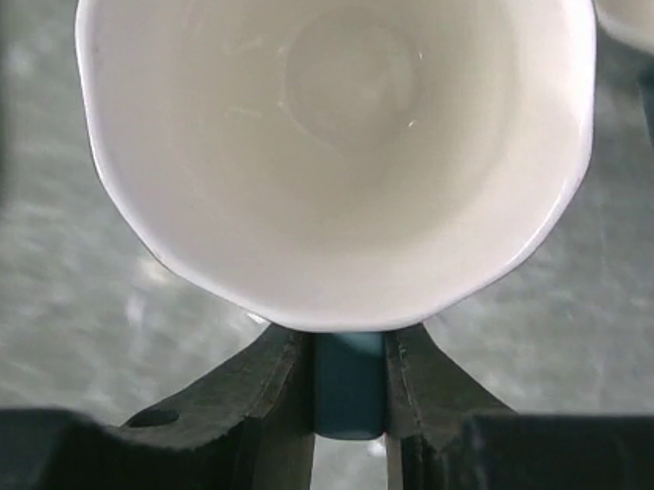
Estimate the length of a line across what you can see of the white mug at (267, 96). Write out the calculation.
True size ≈ 7.8 cm
Opposite edges: (84, 96), (592, 96)
Size in the image = 592 - 84 = 508 px
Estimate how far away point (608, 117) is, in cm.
31.7
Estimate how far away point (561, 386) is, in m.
0.334
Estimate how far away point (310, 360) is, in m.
0.110
